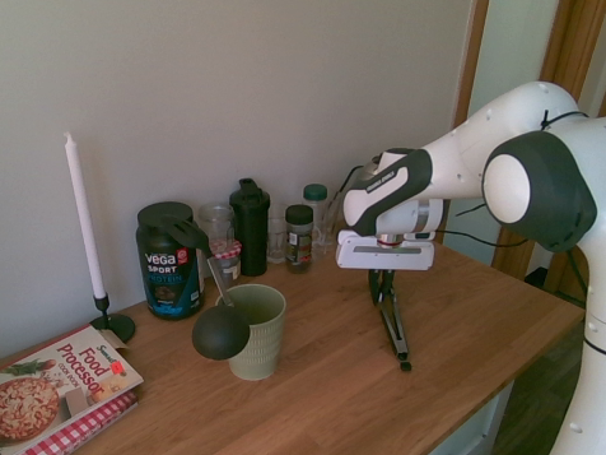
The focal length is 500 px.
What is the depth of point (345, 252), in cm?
102.8
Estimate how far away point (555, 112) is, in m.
0.54
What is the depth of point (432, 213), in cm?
85.7
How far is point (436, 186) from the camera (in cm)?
69.1
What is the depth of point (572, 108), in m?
0.54
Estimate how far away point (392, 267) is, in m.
1.04
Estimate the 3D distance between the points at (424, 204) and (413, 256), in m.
0.20
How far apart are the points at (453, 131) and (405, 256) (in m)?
0.40
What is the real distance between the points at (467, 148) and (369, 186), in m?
0.21
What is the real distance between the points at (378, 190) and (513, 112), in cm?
26.0
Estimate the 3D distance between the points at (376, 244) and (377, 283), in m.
0.10
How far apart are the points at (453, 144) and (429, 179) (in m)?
0.06
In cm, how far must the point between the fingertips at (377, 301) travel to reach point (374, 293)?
3.2
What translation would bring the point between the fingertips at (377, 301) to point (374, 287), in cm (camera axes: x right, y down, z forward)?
-1.3, -3.3, -3.1
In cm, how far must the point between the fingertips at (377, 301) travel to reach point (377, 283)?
5.6
